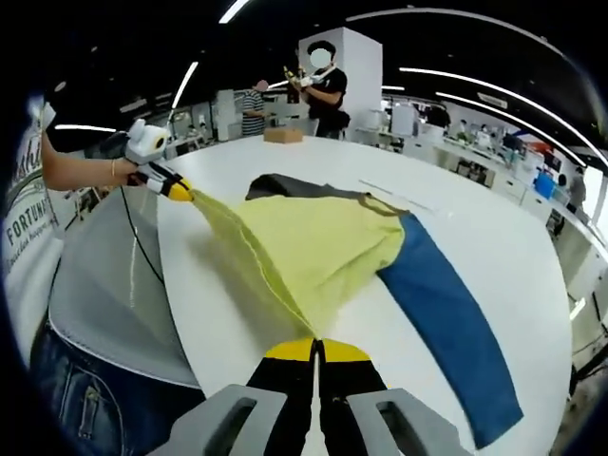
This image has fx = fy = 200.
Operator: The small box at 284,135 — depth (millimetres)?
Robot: 1154 millimetres
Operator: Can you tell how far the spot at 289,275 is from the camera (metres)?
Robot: 0.277 metres
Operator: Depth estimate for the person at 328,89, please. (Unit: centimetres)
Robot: 122.2 centimetres
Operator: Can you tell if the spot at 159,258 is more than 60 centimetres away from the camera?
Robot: no
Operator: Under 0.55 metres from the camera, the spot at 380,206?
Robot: yes
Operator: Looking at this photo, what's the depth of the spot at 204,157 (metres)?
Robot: 1.044 metres
